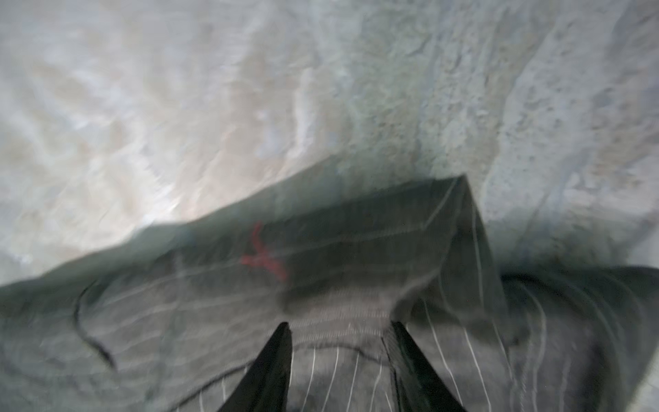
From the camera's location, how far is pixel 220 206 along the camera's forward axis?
103mm

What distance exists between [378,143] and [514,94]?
0.041 m

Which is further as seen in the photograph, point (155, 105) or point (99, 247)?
point (99, 247)

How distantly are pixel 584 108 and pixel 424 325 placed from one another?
84 millimetres

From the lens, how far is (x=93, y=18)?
0.080 m

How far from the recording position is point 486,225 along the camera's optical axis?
8.5 centimetres

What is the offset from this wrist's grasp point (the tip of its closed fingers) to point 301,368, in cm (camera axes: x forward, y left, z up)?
(2.0, 1.7, -2.6)

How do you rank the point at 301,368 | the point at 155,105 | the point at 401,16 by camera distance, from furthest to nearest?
the point at 301,368
the point at 155,105
the point at 401,16

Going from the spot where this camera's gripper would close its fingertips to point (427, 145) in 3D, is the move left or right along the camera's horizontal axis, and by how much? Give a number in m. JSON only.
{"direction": "right", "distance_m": 0.031}

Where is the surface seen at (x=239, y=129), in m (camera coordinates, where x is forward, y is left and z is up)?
(0.087, 0.037, 0.026)

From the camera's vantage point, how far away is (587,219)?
0.255 feet

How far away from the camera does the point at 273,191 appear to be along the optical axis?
3.74 inches

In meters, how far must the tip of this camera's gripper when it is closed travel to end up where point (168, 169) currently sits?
0.097

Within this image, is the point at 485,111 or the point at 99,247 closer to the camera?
the point at 485,111

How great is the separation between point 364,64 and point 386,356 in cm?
11.3

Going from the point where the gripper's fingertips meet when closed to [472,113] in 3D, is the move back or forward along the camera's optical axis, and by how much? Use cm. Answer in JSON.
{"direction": "back", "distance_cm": 2.3}

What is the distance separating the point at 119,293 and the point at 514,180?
6.71 inches

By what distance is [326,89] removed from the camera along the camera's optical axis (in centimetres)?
7.6

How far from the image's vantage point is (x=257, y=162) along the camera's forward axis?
0.300 ft

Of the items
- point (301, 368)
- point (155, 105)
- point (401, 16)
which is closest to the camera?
point (401, 16)

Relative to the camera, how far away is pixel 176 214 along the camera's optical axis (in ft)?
0.358

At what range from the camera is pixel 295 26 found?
71 millimetres

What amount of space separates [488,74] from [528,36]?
0.012 metres

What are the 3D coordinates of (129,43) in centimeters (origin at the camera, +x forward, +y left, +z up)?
(8.2, 7.4, 5.3)

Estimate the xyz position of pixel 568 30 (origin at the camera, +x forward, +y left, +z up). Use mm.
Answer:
(60, -60, 42)

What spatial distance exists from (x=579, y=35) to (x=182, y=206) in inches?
5.86
